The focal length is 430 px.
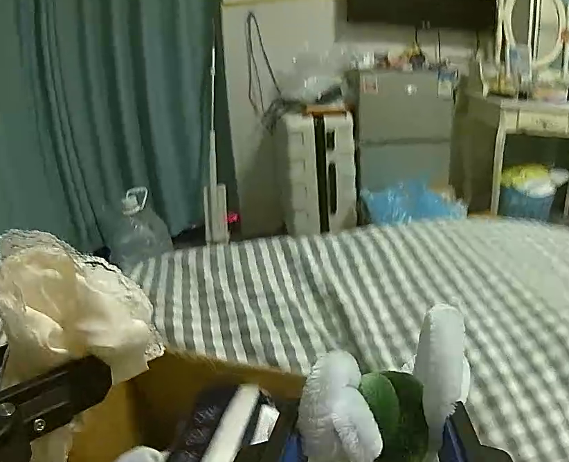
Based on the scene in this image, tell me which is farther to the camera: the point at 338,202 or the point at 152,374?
the point at 338,202

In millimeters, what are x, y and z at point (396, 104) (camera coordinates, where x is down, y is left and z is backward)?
(-509, -418, -1590)

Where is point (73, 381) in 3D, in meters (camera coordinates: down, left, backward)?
(0.047, 0.075, -0.128)

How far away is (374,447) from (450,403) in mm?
24

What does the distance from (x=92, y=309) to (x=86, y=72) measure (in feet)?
6.864

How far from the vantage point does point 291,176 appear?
1.661 meters

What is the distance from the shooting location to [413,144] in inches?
65.44

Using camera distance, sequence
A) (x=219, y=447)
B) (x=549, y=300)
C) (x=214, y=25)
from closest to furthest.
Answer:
(x=219, y=447) < (x=549, y=300) < (x=214, y=25)

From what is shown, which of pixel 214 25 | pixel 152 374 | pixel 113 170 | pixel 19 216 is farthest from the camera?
pixel 113 170

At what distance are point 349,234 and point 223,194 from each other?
4.892 feet

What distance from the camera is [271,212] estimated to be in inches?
84.19

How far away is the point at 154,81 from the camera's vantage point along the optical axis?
187.9cm

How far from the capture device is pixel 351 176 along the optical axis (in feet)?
5.475

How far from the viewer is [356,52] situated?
179.7 centimetres

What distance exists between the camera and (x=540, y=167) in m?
1.852

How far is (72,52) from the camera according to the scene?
1.766 metres

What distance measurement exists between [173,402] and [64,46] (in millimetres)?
2073

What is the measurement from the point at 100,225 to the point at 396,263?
6.483ft

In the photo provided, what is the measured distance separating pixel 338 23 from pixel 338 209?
0.872 meters

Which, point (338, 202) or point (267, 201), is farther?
point (267, 201)

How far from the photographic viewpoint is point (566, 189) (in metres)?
1.926

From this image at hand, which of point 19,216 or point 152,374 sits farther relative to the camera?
point 19,216

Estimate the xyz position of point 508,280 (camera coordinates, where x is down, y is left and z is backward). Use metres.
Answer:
(0.049, -0.239, -0.411)
